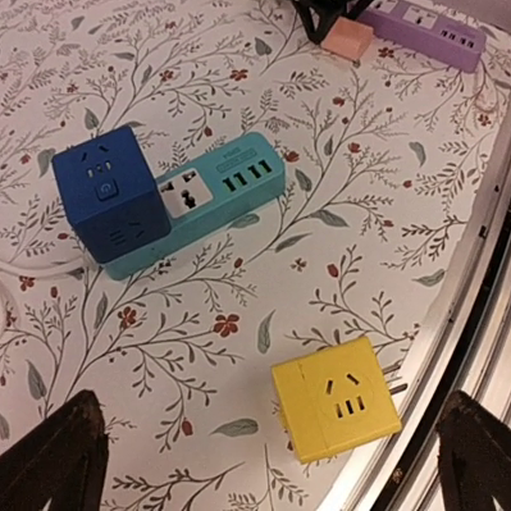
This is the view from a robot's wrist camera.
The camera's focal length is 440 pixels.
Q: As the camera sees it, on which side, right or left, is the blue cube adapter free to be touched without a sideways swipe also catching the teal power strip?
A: Left.
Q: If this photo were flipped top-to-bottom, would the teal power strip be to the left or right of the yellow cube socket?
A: Left.
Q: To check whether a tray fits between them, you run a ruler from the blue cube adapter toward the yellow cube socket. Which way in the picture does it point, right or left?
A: Right.
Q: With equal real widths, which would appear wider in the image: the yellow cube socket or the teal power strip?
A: The yellow cube socket.
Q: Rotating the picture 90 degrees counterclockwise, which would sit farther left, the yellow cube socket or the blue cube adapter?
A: The blue cube adapter.
